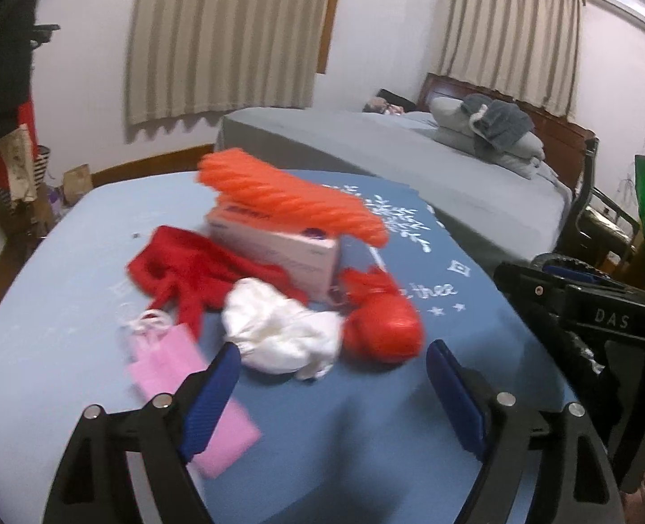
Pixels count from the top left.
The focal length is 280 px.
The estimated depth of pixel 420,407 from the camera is 15.2 centimetres.
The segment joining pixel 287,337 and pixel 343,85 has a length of 284.7 centimetres.
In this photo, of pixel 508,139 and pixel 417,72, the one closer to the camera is pixel 508,139.
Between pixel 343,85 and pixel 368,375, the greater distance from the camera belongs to pixel 343,85.
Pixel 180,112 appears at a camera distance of 153.6 centimetres.
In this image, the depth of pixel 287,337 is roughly 14.7 centimetres.
